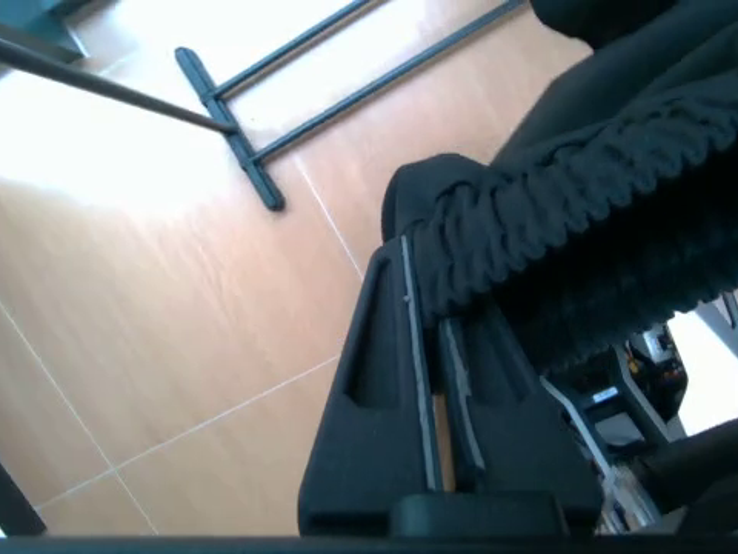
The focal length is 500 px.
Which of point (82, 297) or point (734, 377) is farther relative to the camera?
point (82, 297)

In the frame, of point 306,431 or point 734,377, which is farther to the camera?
point 306,431

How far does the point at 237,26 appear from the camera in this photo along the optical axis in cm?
107.4

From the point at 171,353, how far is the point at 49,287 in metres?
0.32

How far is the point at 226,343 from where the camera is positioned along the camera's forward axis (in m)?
1.18

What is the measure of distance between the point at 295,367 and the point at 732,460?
3.022 feet

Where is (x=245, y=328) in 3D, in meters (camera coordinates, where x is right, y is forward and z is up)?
(-0.286, 1.172, -0.119)

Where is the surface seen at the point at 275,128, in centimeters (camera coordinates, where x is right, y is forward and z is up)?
(-20.2, 110.1, 32.6)

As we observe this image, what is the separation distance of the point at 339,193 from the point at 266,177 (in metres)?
0.16

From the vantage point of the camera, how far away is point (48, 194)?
1.16 m

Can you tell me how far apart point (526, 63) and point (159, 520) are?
4.524ft

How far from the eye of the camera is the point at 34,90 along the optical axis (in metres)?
1.13

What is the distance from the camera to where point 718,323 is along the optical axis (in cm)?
85.9

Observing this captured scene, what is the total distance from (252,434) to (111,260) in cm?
52.5

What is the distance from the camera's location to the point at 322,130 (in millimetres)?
1094

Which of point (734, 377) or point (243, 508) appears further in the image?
point (243, 508)

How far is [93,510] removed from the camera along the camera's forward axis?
1.26 metres

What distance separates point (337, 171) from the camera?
3.626 ft

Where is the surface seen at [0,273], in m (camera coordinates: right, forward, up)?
(-0.867, 1.194, 0.009)

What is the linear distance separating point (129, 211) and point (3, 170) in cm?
30.8

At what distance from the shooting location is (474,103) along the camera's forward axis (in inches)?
41.92
